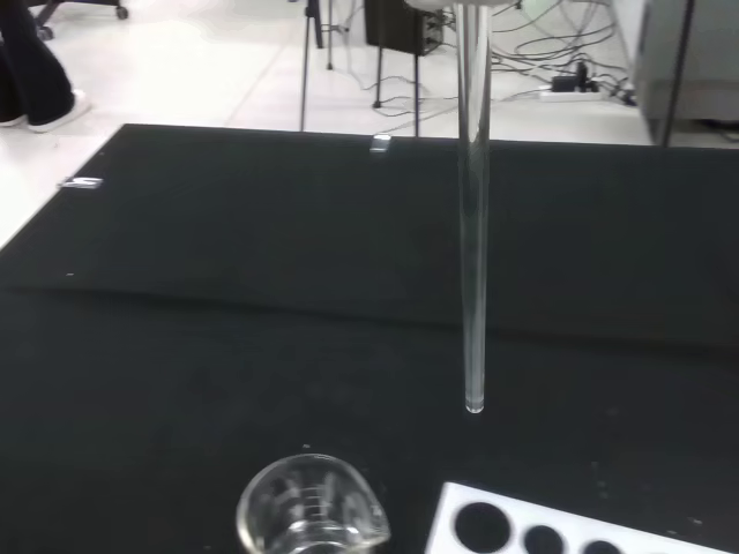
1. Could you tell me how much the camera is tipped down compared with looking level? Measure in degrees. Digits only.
39
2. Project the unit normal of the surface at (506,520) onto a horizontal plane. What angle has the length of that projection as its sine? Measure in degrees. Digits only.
2
